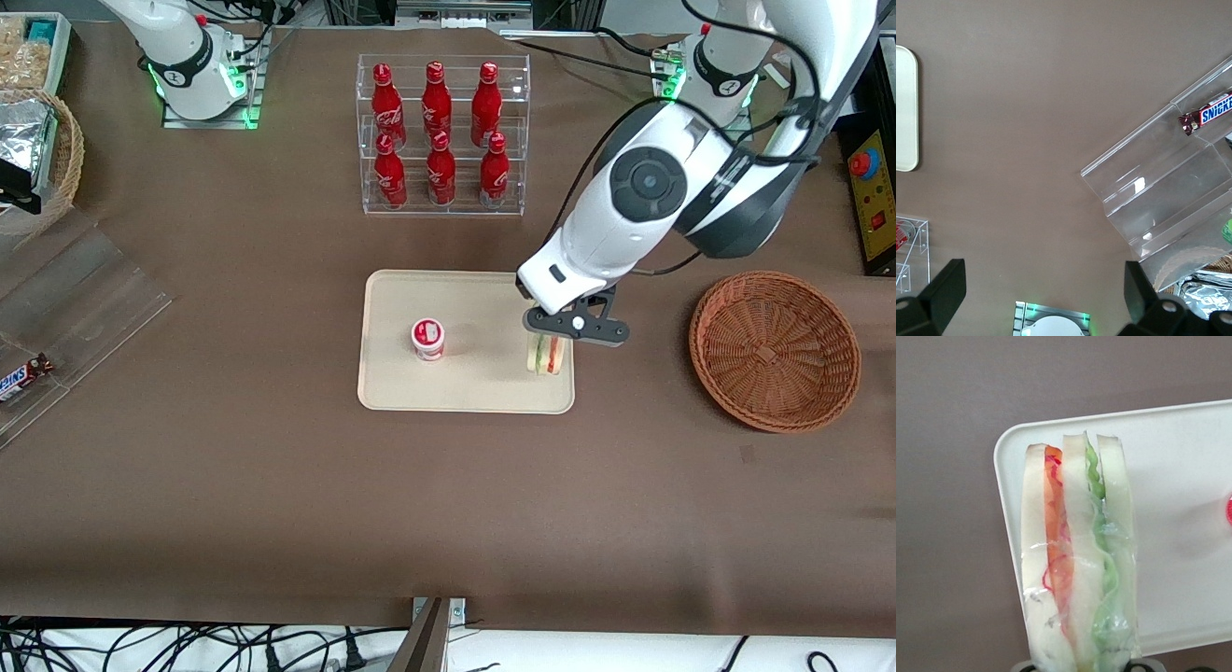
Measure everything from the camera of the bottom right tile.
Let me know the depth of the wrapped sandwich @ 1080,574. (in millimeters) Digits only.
123
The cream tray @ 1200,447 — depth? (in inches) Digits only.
13.7
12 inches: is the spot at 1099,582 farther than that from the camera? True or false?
False
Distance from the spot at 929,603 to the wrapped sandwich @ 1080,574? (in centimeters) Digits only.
30.8
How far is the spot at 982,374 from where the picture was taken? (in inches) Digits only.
13.7
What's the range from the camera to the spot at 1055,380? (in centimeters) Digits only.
34.6
